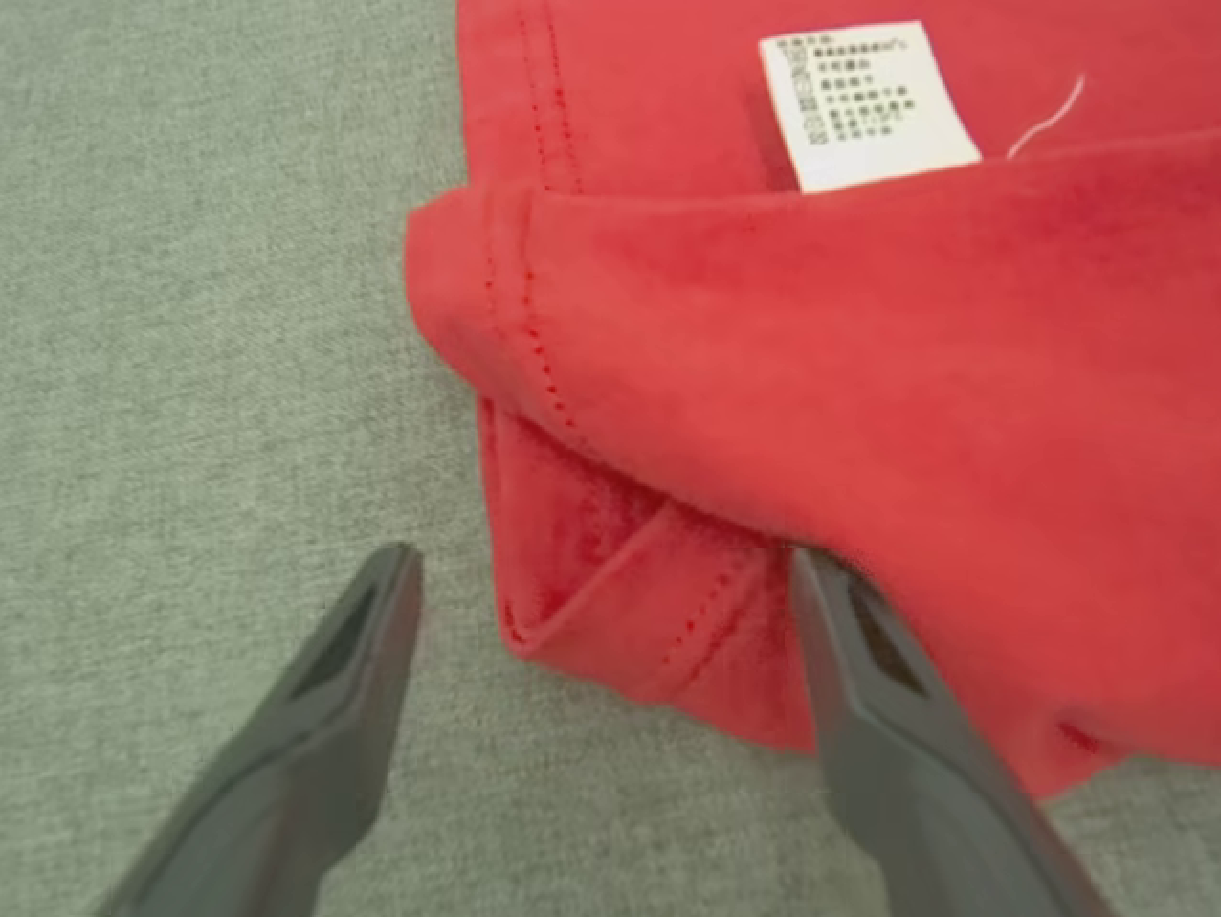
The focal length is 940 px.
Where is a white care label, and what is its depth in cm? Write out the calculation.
Location: (860, 102)
Opposite edges: (778, 118), (943, 86)
Size in the image = √((943 − 778)² + (118 − 86)²) = 168 px
Actual size ≈ 2.5 cm
Depth = focal length × actual size / size in the image = 940 × 2.5 / 168 = 14.0 cm
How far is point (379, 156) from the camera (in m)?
0.164
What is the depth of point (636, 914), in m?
0.108
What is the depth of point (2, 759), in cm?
12.4
